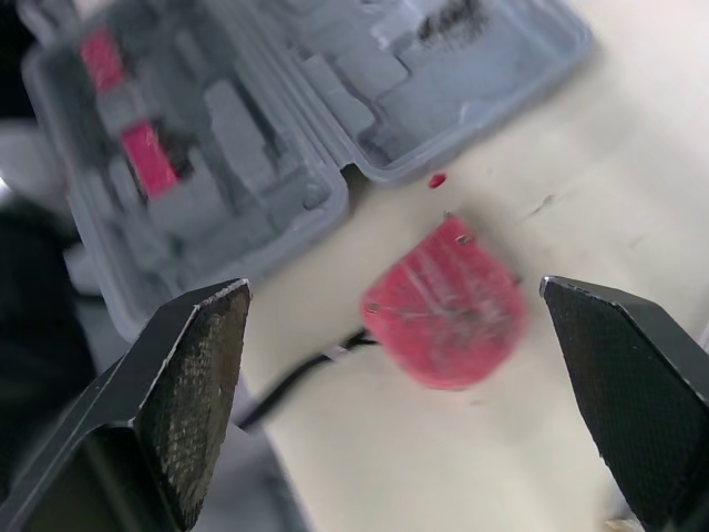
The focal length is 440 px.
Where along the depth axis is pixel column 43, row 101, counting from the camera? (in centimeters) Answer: Around 22.9 cm.
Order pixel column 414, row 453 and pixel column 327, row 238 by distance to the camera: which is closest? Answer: The closer one is pixel column 414, row 453.
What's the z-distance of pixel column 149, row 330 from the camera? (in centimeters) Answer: 6.8 cm or so.
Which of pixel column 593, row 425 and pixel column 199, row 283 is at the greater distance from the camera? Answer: It would be pixel column 199, row 283.
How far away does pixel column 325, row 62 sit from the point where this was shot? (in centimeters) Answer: It's about 21.5 cm away.
